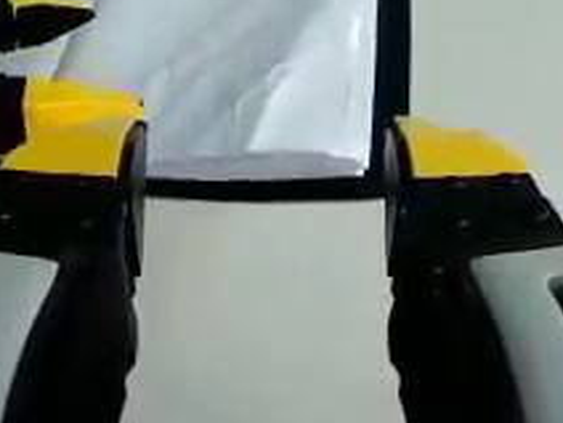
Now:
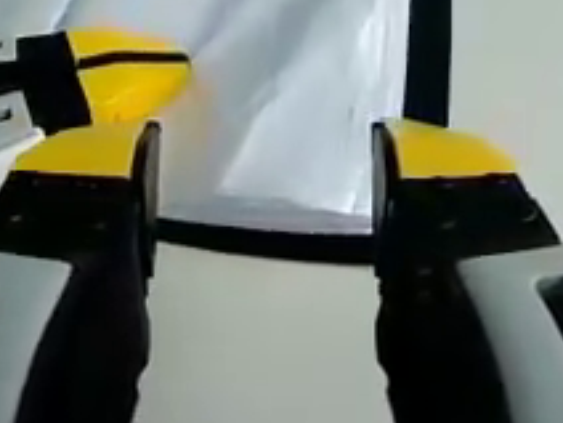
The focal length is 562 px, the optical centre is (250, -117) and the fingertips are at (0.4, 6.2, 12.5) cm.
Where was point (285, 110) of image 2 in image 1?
[281, 92]
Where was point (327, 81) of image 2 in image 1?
[319, 69]
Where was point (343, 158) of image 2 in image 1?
[336, 127]
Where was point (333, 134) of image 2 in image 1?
[326, 109]
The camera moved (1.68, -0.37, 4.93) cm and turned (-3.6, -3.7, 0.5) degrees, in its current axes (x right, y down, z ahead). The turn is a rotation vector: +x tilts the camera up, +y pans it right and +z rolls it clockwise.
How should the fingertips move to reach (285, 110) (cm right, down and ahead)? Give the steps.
Match in image 1: (281, 92)
Lens distortion: noticeable, but triangulation still works here
With the camera's turn undone = (281, 92) rotated by (3.6, 3.7, -0.5) degrees = (318, 53)
Disparity in y = 53 − 110 = -57 px
Pixels from centre = 53 − (-117) = 170 px
Depth = (focal length × move down − pixels from centre × move ahead) ÷ disparity = (562 × (-0.37) − 170 × 4.93) ÷ (-57) = (-207.94 − 838.1) ÷ (-57) = -1046.04 ÷ (-57) = 18.4 cm
Right of the camera ≈ 1.2 cm
Down from the camera ≈ 7.9 cm
From the fingertips = (right, down, depth) − fingertips = (1.2, 7.9, 18.4) − (0.4, 6.2, 12.5) = (0.8, 1.7, 5.9) cm
Would the fingertips close on that exact spot? no
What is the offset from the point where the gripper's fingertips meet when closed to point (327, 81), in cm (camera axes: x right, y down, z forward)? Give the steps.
Match in image 1: (319, 69)
Lens distortion: small
With the camera's turn undone = (319, 69) rotated by (3.6, 3.7, -0.5) degrees = (356, 31)
Disparity in y = 31 − 81 = -50 px
Pixels from centre = 31 − (-117) = 148 px
Depth = (focal length × move down − pixels from centre × move ahead) ÷ disparity = (562 × (-0.37) − 148 × 4.93) ÷ (-50) = (-207.94 − 729.64) ÷ (-50) = -937.58 ÷ (-50) = 18.8 cm
Right of the camera ≈ 2.7 cm
Down from the camera ≈ 6.9 cm
From the fingertips = (right, down, depth) − fingertips = (2.7, 6.9, 18.8) − (0.4, 6.2, 12.5) = (2.3, 0.7, 6.3) cm
Would the fingertips close on that exact spot? no
